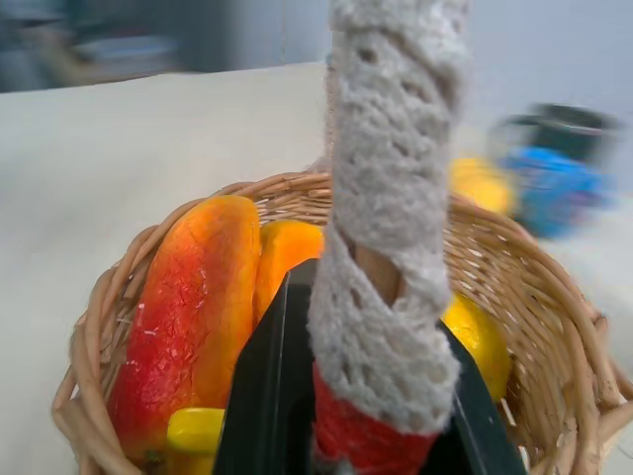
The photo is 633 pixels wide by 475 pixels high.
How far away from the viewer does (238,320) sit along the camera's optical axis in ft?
0.48

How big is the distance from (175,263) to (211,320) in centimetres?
3.0

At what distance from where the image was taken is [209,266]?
0.520 feet

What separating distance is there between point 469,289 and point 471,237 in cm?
2.8

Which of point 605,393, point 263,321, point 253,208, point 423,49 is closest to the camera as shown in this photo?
point 423,49

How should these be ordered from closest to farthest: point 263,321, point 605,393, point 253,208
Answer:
point 263,321 → point 605,393 → point 253,208

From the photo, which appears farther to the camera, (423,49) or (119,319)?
(119,319)

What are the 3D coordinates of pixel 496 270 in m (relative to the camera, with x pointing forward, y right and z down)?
(0.208, 0.098, 0.017)

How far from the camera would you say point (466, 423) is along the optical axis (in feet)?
0.20

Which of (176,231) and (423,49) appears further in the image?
(176,231)

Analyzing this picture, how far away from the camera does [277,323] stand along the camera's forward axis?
0.227 ft

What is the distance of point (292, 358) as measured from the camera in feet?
0.21

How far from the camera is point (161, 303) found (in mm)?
143

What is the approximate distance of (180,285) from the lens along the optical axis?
0.492 feet

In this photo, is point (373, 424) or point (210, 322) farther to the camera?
point (210, 322)

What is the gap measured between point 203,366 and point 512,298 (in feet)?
0.52

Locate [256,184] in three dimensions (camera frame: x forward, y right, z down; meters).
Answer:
(0.231, -0.033, -0.032)

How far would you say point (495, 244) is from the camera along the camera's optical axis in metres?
0.21

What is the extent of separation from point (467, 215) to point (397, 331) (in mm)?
168

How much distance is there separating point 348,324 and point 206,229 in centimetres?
12.7

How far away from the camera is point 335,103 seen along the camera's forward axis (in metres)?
0.06

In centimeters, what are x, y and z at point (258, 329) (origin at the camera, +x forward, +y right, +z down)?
(7.1, -1.0, 1.7)
